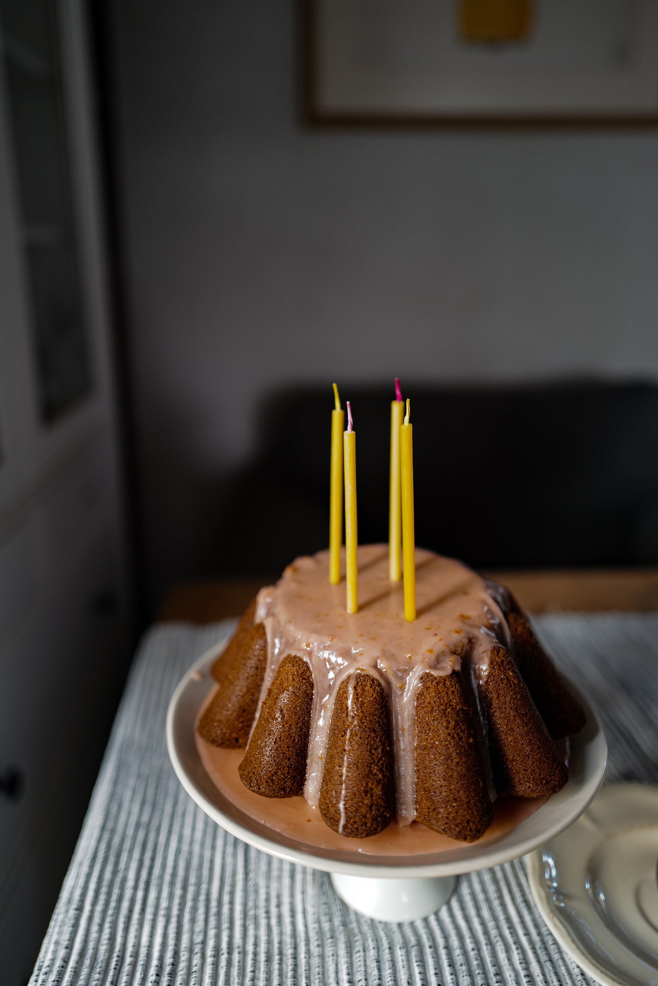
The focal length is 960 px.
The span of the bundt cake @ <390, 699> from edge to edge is 23 centimeters.
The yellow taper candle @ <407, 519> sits 60 centimeters from the camera.
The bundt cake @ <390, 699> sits 59 centimeters from the camera.
